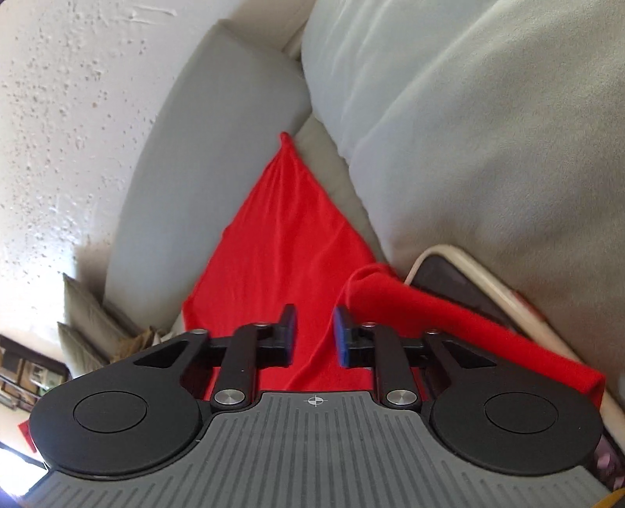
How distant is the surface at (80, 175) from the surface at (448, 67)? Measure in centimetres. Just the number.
85
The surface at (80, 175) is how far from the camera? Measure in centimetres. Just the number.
57
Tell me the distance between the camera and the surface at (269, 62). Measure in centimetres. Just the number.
39
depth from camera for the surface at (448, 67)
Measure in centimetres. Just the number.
11
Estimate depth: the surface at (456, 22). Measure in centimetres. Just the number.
10
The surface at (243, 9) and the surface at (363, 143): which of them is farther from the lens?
surface at (243, 9)
